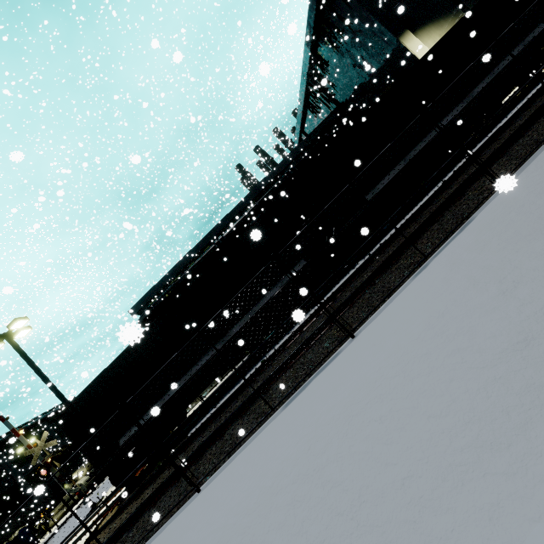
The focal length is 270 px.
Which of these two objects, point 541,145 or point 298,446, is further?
point 541,145

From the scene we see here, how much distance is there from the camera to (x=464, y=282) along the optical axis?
3605 mm

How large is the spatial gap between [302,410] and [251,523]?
1.63 m

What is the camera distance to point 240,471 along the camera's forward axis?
4.45m

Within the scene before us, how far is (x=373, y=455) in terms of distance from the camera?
2682mm

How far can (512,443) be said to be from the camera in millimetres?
2016

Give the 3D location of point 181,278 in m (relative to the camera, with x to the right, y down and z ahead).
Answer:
(-9.07, 0.64, 27.25)

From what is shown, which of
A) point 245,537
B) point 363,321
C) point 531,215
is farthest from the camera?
point 363,321

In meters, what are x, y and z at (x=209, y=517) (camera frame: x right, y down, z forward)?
(-0.92, 3.61, 4.00)

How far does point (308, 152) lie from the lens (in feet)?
90.6

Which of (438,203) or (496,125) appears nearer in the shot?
(438,203)

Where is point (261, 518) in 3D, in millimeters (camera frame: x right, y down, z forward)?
(-120, 2774, 3066)

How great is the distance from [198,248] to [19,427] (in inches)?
1796

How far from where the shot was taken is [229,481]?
4.46 metres

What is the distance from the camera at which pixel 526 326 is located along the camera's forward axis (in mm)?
2553

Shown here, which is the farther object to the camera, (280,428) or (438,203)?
(438,203)

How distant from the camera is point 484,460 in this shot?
6.76 ft

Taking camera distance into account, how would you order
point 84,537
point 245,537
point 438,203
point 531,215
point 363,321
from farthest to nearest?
point 84,537
point 438,203
point 363,321
point 531,215
point 245,537

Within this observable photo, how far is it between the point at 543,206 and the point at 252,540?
564 cm

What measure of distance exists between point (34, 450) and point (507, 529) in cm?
2195

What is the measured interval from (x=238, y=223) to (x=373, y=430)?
2572 centimetres

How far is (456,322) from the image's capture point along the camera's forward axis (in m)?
3.10

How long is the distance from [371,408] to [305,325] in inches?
215
